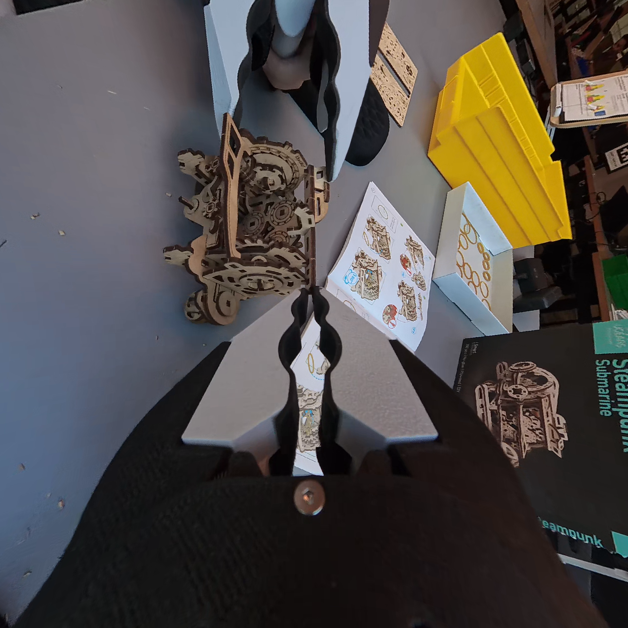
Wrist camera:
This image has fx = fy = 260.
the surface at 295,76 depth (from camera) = 8.1 inches.
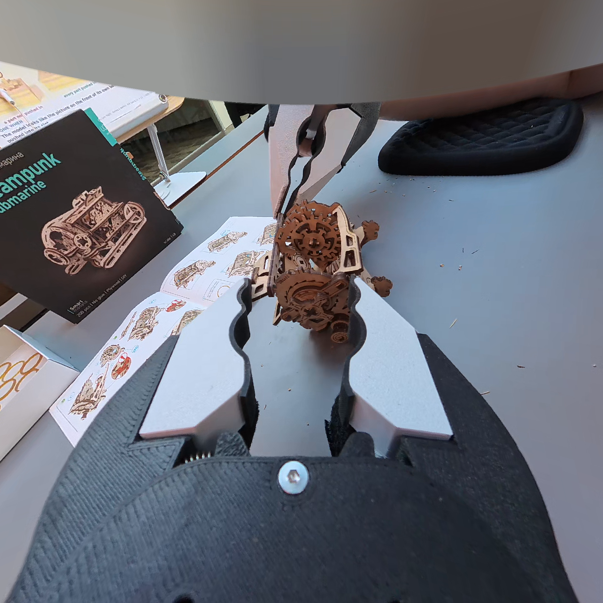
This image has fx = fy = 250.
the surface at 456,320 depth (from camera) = 6.7 inches.
